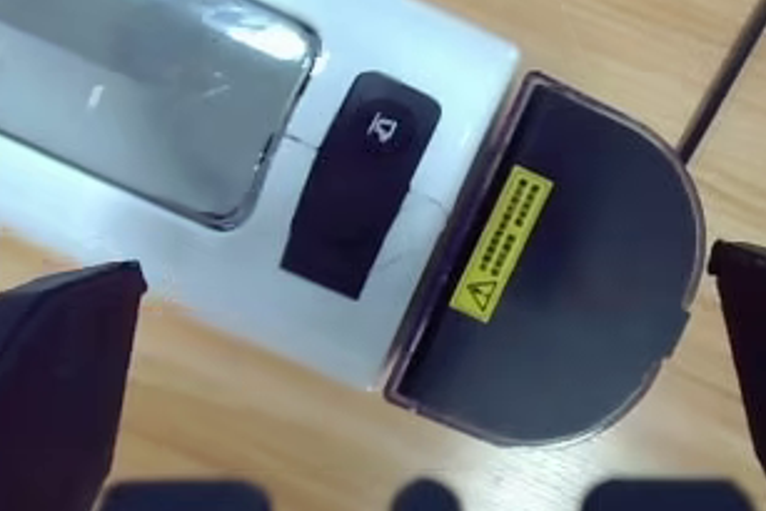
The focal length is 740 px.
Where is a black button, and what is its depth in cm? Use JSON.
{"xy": [378, 140], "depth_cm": 15.9}
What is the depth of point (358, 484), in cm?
38.4
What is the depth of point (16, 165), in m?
0.171
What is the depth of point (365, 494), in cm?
38.4
